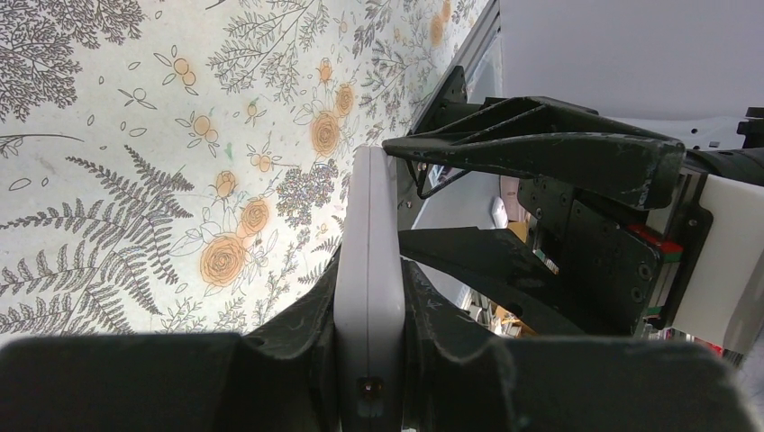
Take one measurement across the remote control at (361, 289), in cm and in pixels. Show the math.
Physical size ≈ 1.6 cm
Opposite edges: (335, 289), (403, 289)
Apparent size = 403 − 335 = 68 px
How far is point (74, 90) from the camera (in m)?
0.189
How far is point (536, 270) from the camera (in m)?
0.191
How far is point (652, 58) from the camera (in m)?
0.661
